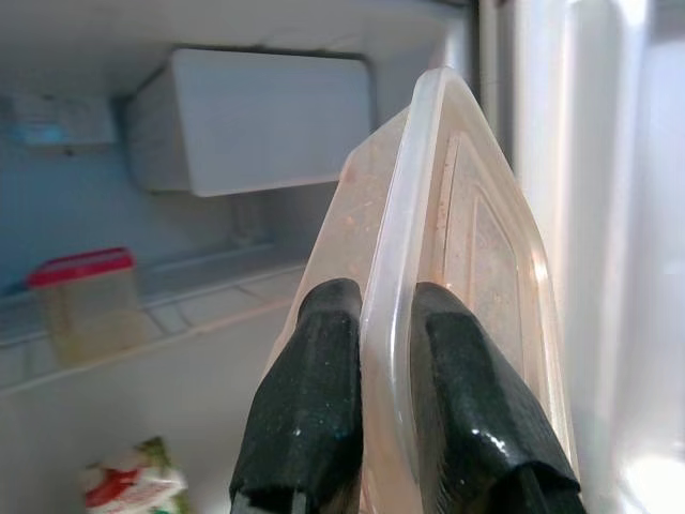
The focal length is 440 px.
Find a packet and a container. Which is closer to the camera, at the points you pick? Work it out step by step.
Packet: at (127, 493), depth ≈ 35.1 cm
Container: at (471, 246), depth ≈ 16.5 cm
Depths: 16.5 < 35.1
Closer: container
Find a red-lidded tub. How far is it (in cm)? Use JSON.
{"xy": [86, 304], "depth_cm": 30.7}
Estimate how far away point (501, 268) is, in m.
0.20
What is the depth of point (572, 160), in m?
0.29
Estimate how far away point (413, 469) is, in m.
0.08
